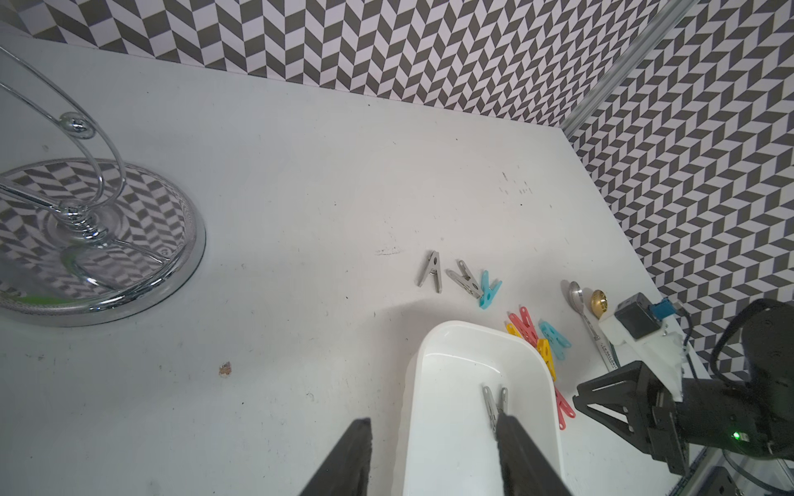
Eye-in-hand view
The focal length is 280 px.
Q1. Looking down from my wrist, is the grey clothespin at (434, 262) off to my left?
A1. nope

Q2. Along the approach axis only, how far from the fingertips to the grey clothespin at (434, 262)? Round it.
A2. About 29 cm, forward only.

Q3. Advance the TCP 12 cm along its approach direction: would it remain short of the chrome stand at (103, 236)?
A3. yep

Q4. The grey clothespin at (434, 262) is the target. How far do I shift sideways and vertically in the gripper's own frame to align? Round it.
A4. Move the gripper 2 cm to the right and 9 cm down.

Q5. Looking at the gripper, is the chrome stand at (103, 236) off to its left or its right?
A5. I'd say left.

